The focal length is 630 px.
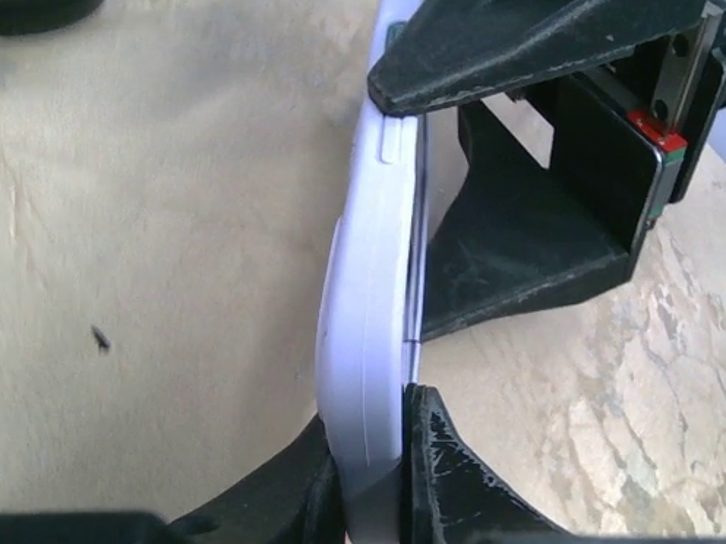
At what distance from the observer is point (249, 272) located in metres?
0.205

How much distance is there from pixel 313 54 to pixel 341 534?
229mm

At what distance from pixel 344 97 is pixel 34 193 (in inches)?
5.54

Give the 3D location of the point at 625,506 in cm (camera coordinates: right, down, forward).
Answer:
(10.5, 9.4, 23.8)

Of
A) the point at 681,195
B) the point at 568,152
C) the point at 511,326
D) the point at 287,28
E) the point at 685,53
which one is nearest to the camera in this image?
the point at 685,53

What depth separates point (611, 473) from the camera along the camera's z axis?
0.803 ft

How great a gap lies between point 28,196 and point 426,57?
118mm

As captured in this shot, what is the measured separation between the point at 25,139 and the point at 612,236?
0.182 m

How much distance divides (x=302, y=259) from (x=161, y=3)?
0.117 m

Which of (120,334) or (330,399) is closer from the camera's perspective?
(330,399)

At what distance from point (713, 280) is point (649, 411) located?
0.524 ft

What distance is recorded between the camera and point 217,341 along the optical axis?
187 mm

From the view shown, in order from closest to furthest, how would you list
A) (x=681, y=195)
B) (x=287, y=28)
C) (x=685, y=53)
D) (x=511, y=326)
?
(x=685, y=53)
(x=681, y=195)
(x=511, y=326)
(x=287, y=28)

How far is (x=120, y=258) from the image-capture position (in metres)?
0.185

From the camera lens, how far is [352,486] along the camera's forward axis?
112 mm

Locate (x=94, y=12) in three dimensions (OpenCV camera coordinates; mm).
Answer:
(-92, -90, 230)

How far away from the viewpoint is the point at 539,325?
0.270 m

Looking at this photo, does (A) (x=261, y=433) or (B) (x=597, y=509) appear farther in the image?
(B) (x=597, y=509)

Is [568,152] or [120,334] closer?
[120,334]

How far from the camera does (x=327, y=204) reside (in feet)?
0.787

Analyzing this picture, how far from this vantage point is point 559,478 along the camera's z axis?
22.8 centimetres

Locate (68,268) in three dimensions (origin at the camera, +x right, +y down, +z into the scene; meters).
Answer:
(-0.078, -0.001, 0.176)

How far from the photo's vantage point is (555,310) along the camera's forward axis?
281mm
